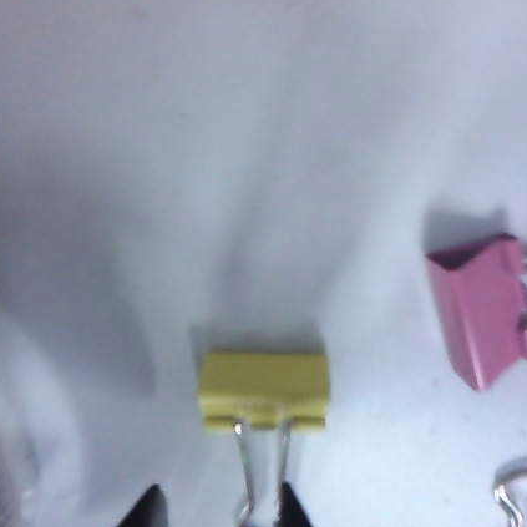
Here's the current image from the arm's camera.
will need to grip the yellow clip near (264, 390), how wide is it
1.6 cm

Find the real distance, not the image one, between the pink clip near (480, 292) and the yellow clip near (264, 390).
4.5 cm

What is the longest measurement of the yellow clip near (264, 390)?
2.5 cm

